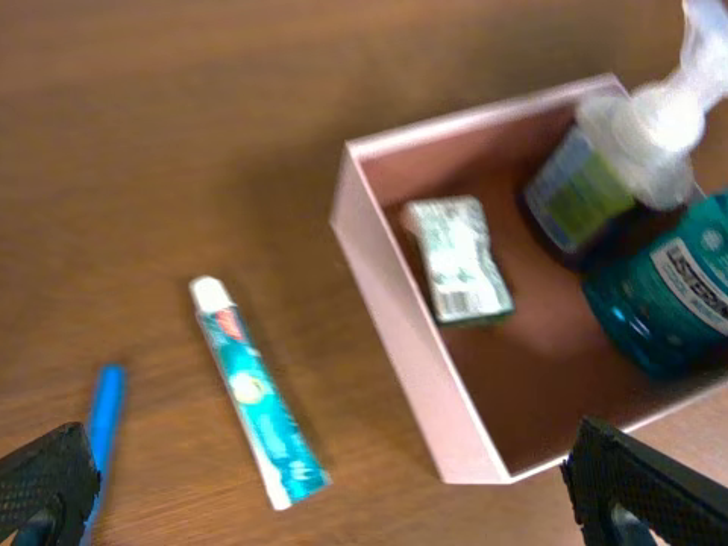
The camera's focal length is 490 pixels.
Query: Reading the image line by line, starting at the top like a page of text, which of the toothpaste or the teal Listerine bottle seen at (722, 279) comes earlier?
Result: the teal Listerine bottle
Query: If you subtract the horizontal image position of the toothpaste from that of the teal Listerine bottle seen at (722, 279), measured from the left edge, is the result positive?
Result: yes
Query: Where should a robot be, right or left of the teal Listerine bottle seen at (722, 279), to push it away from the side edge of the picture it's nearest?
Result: right
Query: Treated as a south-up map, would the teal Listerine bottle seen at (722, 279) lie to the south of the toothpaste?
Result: yes
